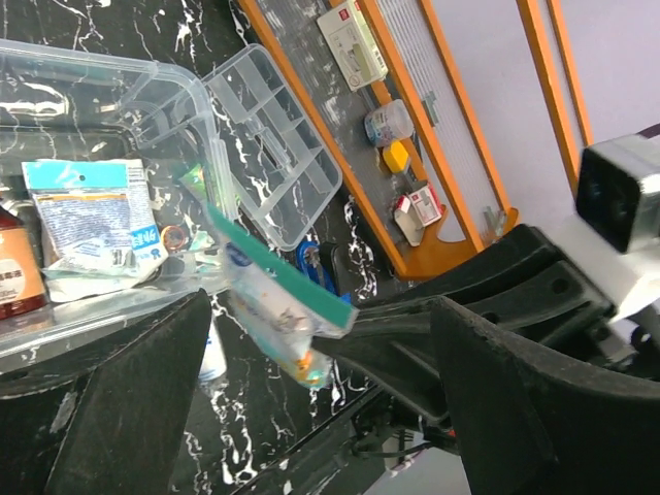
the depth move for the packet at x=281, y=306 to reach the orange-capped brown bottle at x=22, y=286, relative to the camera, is farther
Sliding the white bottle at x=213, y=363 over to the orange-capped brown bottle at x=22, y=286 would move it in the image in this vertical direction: up.
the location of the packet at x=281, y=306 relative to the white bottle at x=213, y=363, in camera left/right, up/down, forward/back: 8.6 cm right, 8.3 cm up and 20.5 cm back
